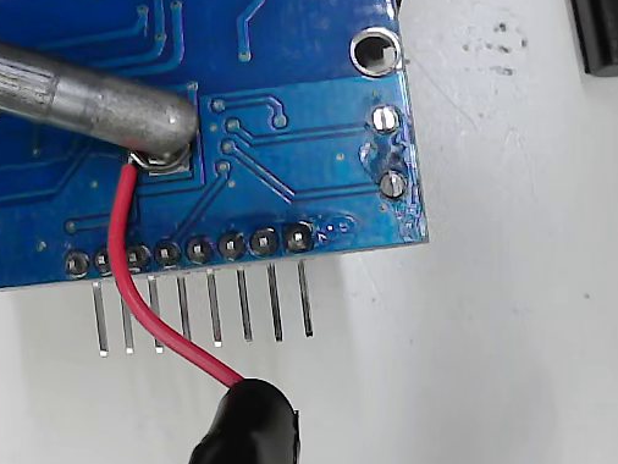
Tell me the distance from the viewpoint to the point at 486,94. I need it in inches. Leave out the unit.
8.4

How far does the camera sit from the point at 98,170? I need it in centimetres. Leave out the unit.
13.4

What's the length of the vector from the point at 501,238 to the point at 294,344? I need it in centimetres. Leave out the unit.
5.8

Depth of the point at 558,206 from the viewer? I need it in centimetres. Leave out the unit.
21.0

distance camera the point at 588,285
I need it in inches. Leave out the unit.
8.2

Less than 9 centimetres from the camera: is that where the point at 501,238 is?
nope

